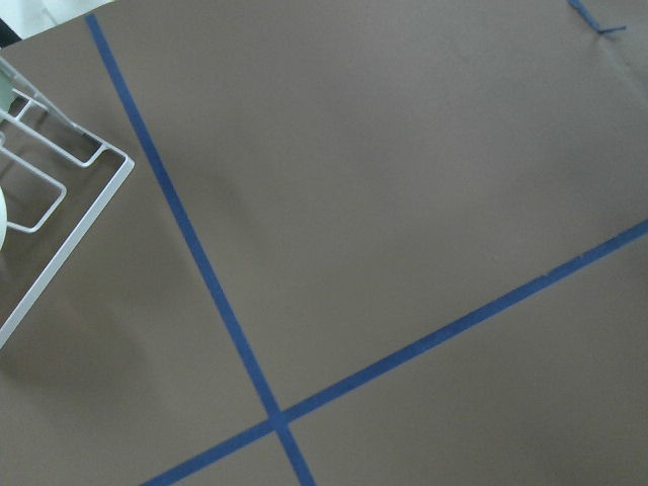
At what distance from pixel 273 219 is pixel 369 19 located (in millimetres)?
201

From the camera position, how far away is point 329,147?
391mm

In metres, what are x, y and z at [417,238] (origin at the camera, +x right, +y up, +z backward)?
(0.074, 0.006, -0.374)

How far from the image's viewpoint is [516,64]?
16.06 inches

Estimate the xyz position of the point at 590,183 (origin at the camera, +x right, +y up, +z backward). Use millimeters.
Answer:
(217, 51, -383)

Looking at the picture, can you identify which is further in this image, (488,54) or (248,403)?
(488,54)

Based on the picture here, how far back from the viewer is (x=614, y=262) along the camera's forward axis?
36.7 centimetres

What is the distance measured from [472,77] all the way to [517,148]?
0.242 ft

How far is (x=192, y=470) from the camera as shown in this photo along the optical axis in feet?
1.105

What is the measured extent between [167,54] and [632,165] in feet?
1.328

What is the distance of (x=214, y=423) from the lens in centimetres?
34.4

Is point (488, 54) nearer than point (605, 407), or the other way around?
point (605, 407)

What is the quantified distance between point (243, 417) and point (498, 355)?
19.5 centimetres

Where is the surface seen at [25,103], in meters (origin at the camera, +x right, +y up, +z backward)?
(-0.254, 0.121, -0.398)

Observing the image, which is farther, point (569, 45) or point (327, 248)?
point (569, 45)

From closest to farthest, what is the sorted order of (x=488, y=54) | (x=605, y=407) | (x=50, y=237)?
1. (x=605, y=407)
2. (x=50, y=237)
3. (x=488, y=54)

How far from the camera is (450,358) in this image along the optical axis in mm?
353

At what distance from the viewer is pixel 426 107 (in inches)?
15.71

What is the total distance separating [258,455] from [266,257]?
5.70 inches

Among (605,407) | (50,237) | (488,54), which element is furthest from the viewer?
(488,54)

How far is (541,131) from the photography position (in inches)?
15.49

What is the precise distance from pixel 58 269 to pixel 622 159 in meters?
0.463

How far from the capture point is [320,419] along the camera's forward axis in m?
0.344
